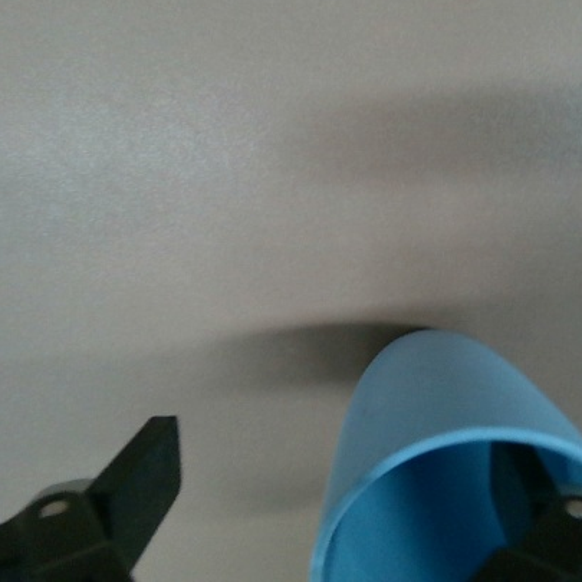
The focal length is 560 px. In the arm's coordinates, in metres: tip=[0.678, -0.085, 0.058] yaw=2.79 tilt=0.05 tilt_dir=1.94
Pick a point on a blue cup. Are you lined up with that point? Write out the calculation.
Blue cup: pixel (408, 516)
Where the gripper would land: (334, 453)
Gap right in the image ~ 0.023 m
Gap up in the image ~ -0.031 m
Image right, in the arm's axes = (cos(yaw), sin(yaw)) = (cos(2.79), sin(2.79)) = (-0.939, 0.344)
Image up, in the arm's axes = (-sin(yaw), cos(yaw)) = (-0.344, -0.939)
Move = gap right * image right + gap up * image up = 0.023 * (-0.939, 0.344) + (-0.031) * (-0.344, -0.939) = (-0.011, 0.037) m
New position = tip + move = (0.678, -0.085) + (-0.011, 0.037) = (0.667, -0.048) m
Length of the move = sqrt((-0.011)**2 + 0.037**2) = 0.039 m
Lined up (within 0.02 m)? 0.039 >= 0.02, so no
